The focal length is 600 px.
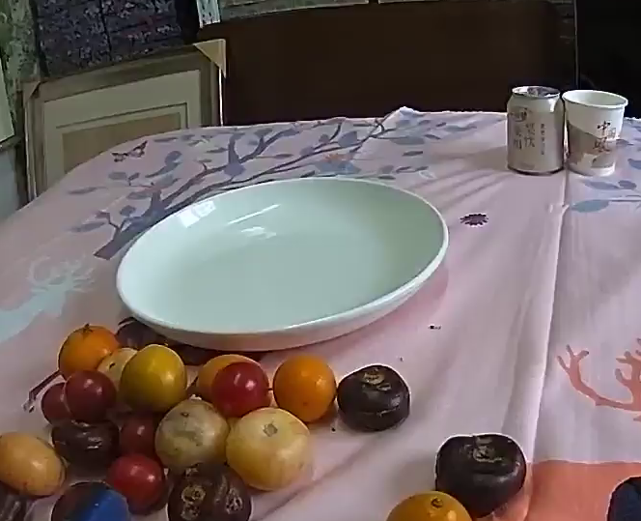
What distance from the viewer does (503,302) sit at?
0.404m

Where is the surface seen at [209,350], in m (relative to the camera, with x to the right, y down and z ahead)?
(-0.076, 0.060, 0.398)

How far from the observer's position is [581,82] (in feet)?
3.962

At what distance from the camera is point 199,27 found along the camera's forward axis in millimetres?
1550

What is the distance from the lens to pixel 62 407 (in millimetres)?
336

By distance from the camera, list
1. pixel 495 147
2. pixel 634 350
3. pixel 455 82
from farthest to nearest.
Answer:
1. pixel 455 82
2. pixel 495 147
3. pixel 634 350

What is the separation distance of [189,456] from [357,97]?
4.179 feet

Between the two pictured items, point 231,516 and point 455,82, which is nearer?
point 231,516

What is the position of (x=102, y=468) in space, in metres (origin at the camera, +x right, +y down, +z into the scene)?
(-0.122, 0.111, 0.299)

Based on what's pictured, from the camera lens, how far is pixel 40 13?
1.625 m

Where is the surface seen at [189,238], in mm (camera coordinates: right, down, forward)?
(-118, -21, 528)

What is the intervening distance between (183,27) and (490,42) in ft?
2.728

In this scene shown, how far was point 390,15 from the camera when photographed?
1.348 metres

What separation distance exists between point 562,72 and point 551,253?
1013mm

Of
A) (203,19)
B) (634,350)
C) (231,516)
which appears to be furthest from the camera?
(203,19)

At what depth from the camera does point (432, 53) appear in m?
1.354

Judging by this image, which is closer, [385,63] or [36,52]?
[385,63]

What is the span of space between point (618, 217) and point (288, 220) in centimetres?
30.5

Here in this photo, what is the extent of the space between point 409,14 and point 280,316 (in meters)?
1.136

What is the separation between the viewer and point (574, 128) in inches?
23.25

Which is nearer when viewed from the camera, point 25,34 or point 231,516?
point 231,516

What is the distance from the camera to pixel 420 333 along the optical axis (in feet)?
1.277

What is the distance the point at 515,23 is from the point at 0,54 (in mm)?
1444
